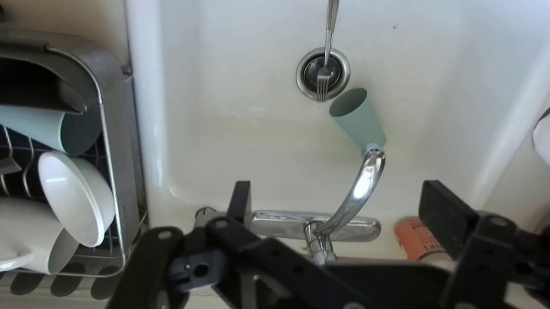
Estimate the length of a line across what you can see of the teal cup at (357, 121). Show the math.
Actual span ~ 7.2 cm
Edge pixels: (342, 128), (375, 114)
Apparent span = sqrt((375 - 342)**2 + (128 - 114)**2) = 36 px
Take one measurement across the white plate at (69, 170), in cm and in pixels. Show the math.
Actual span ~ 11.7 cm
Edge pixels: (53, 151), (103, 236)
Apparent span = sqrt((103 - 53)**2 + (236 - 151)**2) = 99 px
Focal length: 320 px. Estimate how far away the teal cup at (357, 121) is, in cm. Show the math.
Distance = focal length * actual span / apparent span = 320 * 7.2 / 36 = 64.0 cm
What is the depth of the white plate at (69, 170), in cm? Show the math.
Distance = focal length * actual span / apparent span = 320 * 11.7 / 99 = 37.8 cm
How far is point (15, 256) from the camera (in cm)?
42.8
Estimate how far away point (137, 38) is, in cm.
42.3
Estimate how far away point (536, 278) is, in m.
0.11
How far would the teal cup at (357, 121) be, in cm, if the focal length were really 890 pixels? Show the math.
Distance = focal length * actual span / apparent span = 890 * 7.2 / 36 = 178.0 cm
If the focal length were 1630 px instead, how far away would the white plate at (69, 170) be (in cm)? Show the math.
Distance = focal length * actual span / apparent span = 1630 * 11.7 / 99 = 192.6 cm
